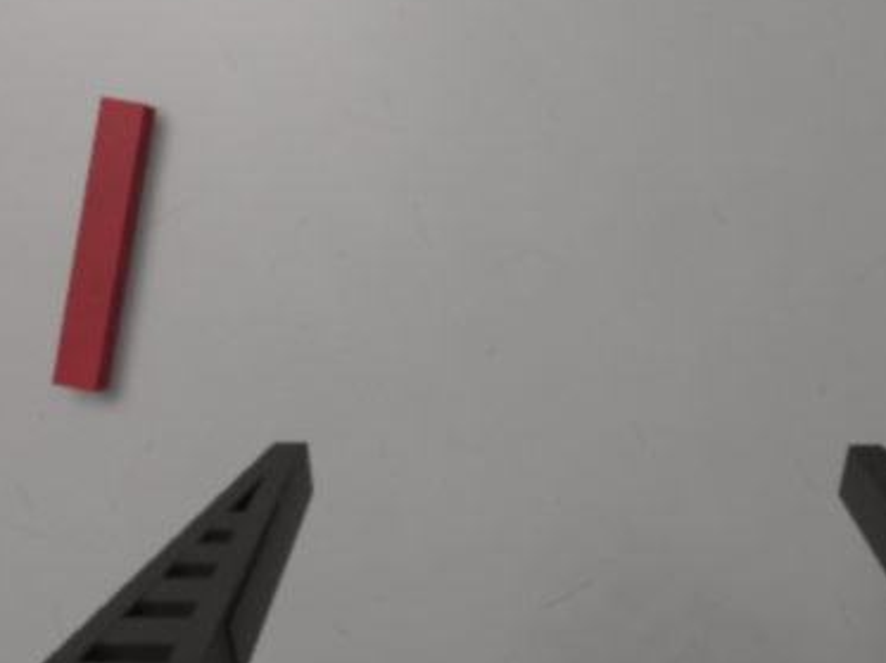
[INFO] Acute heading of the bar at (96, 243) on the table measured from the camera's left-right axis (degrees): 80 degrees
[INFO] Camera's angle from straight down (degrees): 9 degrees
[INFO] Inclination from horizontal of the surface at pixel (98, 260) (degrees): 0 degrees
